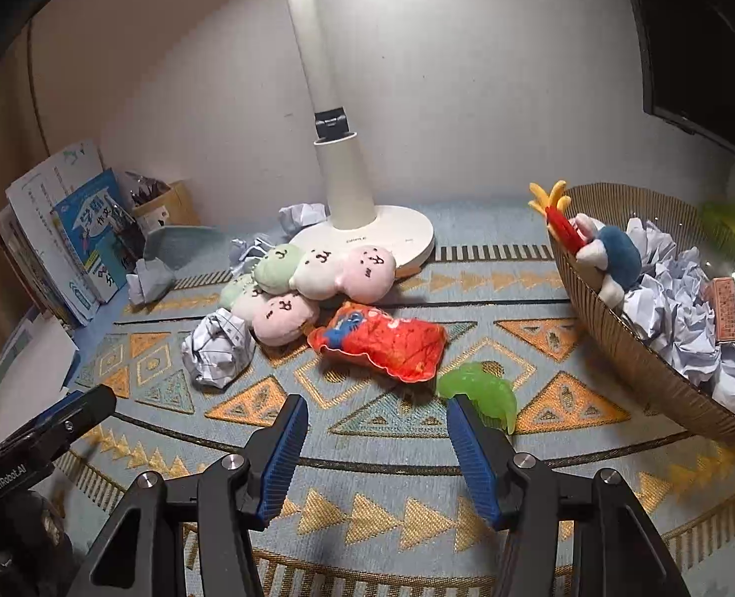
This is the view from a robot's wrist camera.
(1) Estimate the distance between the camera and the patterned mat at (371, 516).
Options: 39 millimetres | 126 millimetres | 22 millimetres | 70 millimetres
Solution: 126 millimetres
(2) In terms of distance to the camera, which is greater: the crumpled paper ball at (217, 353) or the white lamp at (402, 238)?
Options: the white lamp | the crumpled paper ball
Solution: the white lamp
(3) Say the depth of pixel (584, 129).
Options: 515 millimetres | 1929 millimetres | 997 millimetres | 266 millimetres
Solution: 266 millimetres
(4) What's the depth to pixel (487, 330)?
Options: 134 millimetres | 87 millimetres | 208 millimetres | 56 millimetres
Solution: 208 millimetres
(5) what depth is the woven basket at (620, 347) at
Options: 104 millimetres | 53 millimetres | 27 millimetres | 13 millimetres
Solution: 104 millimetres
(6) What is the depth value of the translucent green toy at (481, 392)?
Options: 150 millimetres | 265 millimetres
Solution: 150 millimetres
(7) What depth does the camera see the red plush snack bag at (382, 342) at?
Options: 92 millimetres | 186 millimetres | 46 millimetres | 377 millimetres
Solution: 186 millimetres
